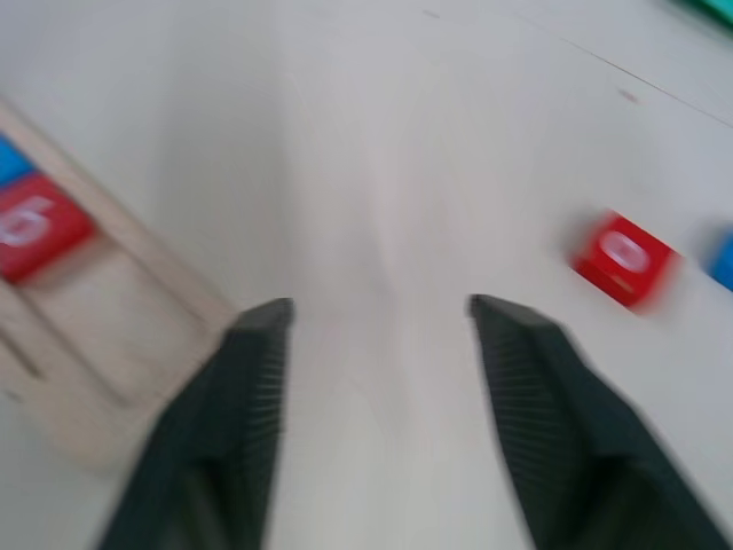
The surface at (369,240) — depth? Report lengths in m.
0.174 m.
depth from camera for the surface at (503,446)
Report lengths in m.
0.084 m.
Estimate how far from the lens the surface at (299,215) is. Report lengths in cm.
17.6 cm.
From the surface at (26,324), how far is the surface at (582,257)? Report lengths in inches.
7.8 in.
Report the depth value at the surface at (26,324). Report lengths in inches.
5.7 in.
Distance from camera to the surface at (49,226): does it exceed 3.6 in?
Yes.
